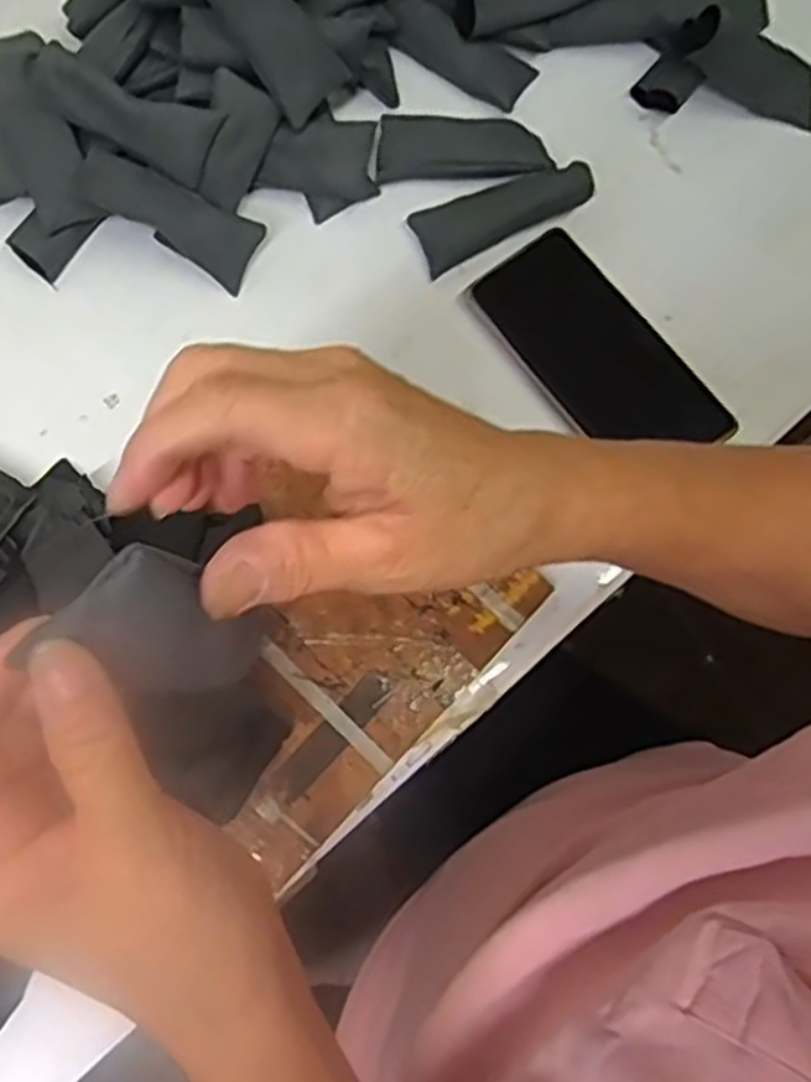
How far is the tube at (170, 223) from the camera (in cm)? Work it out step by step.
Edge pixels: (77, 171), (250, 260)
Actual span parallel to the image plane: about 11.4 cm
Span in the image = sqrt((250 - 77)^2 + (260 - 171)^2) = 195 px
Focal length: about 860 px
Depth = focal length * actual span / span in the image = 860 * 11.4 / 195 = 50.3 cm
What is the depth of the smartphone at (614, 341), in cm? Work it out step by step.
Edge pixels: (531, 241), (715, 442)
Actual span parallel to the image plane: about 15.8 cm
Span in the image = sqrt((715 - 531)^2 + (442 - 241)^2) = 273 px
Depth = focal length * actual span / span in the image = 860 * 15.8 / 273 = 49.8 cm
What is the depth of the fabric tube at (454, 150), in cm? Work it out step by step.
Edge pixels: (376, 150), (541, 141)
Actual span parallel to the image plane: about 10.2 cm
Span in the image = sqrt((541 - 376)^2 + (150 - 141)^2) = 165 px
Depth = focal length * actual span / span in the image = 860 * 10.2 / 165 = 53.2 cm
